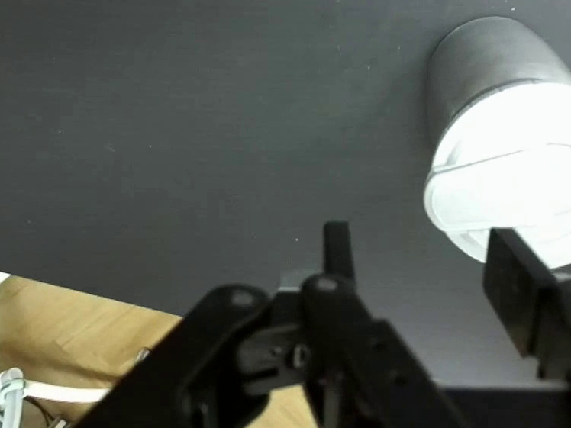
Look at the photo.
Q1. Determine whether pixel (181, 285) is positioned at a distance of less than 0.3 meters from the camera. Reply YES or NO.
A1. NO

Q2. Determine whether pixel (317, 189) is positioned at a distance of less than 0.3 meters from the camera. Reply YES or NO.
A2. NO

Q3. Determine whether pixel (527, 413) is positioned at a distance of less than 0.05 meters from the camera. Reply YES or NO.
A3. NO

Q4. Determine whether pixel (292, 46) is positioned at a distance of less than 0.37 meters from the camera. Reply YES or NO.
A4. NO

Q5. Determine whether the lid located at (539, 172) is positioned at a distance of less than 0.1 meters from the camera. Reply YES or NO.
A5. NO

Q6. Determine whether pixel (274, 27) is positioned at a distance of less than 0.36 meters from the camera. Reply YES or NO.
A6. NO

